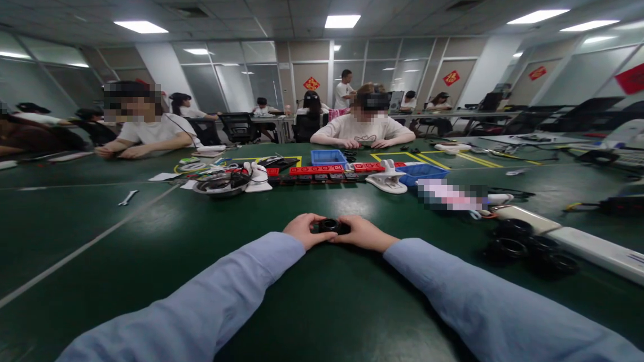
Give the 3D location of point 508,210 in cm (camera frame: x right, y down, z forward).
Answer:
(44.0, 9.2, 44.0)

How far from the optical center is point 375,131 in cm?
120.0

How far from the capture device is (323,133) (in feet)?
3.734

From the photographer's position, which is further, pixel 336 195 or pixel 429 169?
pixel 429 169

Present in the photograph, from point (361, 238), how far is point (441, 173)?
45.3 cm

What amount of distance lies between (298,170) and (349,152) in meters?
0.382

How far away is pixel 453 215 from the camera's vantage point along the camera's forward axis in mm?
453

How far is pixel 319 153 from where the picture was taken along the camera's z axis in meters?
0.825

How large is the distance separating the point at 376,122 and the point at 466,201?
950 millimetres

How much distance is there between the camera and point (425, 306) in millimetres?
255

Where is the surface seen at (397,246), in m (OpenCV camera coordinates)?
(0.119, 0.138, 0.285)

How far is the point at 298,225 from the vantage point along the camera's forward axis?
33.0 cm

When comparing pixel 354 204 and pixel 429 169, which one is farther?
pixel 429 169

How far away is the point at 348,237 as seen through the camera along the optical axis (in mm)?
328

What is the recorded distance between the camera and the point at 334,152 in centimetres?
81.2

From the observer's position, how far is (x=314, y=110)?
2.139 m

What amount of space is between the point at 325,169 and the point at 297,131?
2266 mm

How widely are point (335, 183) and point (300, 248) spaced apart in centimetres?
34.9

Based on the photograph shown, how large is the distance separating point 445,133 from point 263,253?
4.696 meters

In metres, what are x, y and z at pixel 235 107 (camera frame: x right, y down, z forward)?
(-2.883, -3.256, 5.714)
